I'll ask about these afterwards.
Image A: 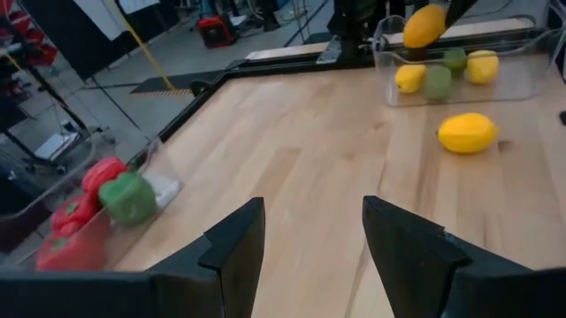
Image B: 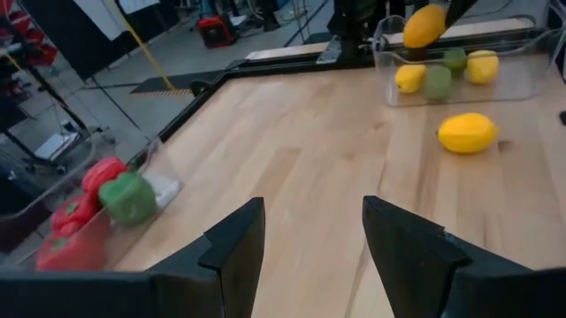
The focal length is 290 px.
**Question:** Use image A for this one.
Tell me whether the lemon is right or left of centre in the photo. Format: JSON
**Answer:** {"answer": "right"}

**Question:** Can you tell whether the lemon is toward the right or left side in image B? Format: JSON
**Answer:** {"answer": "right"}

